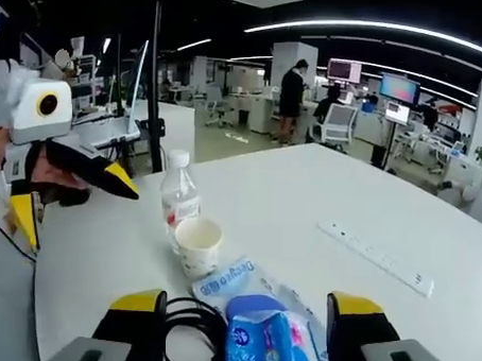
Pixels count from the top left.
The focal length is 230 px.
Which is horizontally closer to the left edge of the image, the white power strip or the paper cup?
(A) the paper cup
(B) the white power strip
(A) the paper cup
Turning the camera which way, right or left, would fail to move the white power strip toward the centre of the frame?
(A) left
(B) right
(A) left
